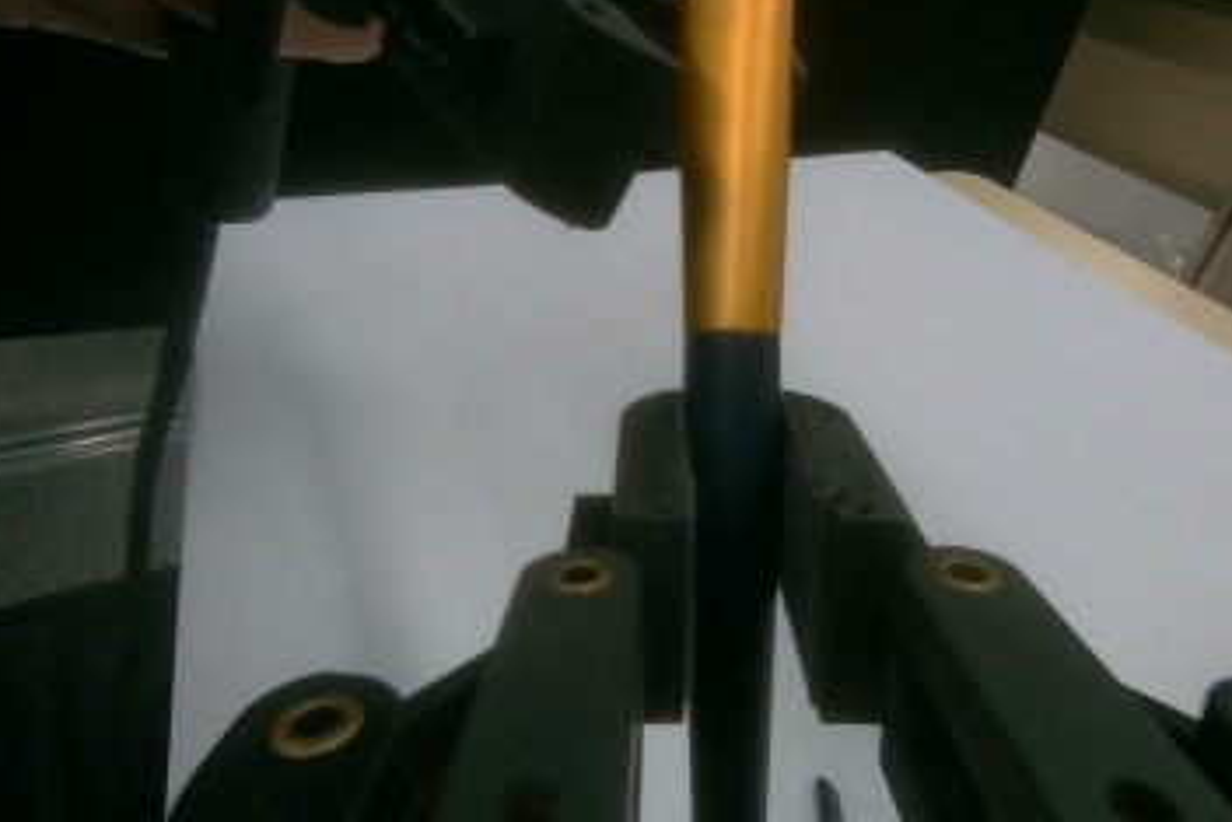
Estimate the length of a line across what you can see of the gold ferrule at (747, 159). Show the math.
True span ≈ 1.2 cm
Edges: (684, 159), (789, 159)
Span in pixels = 789 - 684 = 105 px
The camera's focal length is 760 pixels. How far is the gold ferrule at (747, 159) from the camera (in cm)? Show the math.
Depth = focal length * true span / span in pixels = 760 * 1.2 / 105 = 8.7 cm
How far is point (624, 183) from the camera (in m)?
0.09
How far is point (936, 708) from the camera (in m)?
0.06
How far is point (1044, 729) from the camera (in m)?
0.05
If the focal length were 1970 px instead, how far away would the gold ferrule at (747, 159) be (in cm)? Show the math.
Depth = focal length * true span / span in pixels = 1970 * 1.2 / 105 = 22.5 cm
